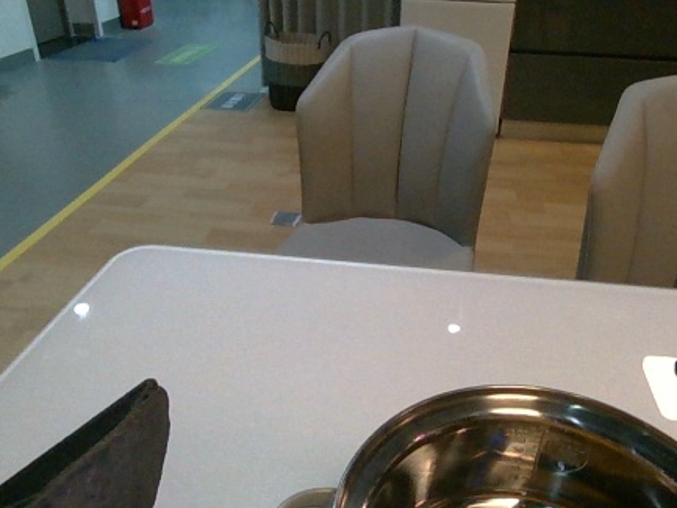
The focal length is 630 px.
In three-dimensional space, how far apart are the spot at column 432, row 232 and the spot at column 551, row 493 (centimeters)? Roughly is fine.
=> That's roughly 120cm.
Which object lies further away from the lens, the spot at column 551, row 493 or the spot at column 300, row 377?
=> The spot at column 300, row 377 is the more distant one.
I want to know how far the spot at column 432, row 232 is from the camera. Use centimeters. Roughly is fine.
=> The depth is 160cm.
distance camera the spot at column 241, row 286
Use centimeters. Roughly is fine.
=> Around 83cm.
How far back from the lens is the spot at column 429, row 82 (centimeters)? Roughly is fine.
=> The depth is 143cm.
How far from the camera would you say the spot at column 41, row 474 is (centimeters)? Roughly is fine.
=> I'd estimate 8cm.
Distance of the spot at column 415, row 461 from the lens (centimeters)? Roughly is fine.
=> Its depth is about 39cm.
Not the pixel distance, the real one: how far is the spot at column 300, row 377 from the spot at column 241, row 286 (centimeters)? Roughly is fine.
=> That's roughly 21cm.
